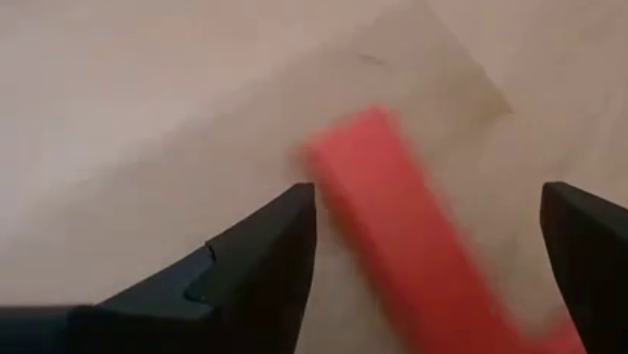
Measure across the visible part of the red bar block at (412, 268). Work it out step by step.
Real size: about 2.5 cm
Edges: (378, 290), (459, 240)
Size in the image = sqrt((459 - 378)^2 + (290 - 240)^2) = 95 px
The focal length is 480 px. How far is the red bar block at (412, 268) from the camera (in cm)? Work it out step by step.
Distance = focal length * real size / size in the image = 480 * 2.5 / 95 = 12.6 cm
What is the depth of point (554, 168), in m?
0.150
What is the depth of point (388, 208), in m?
0.124
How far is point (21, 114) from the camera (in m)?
0.116
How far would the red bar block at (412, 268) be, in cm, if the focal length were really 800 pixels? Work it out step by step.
Distance = focal length * real size / size in the image = 800 * 2.5 / 95 = 21.1 cm
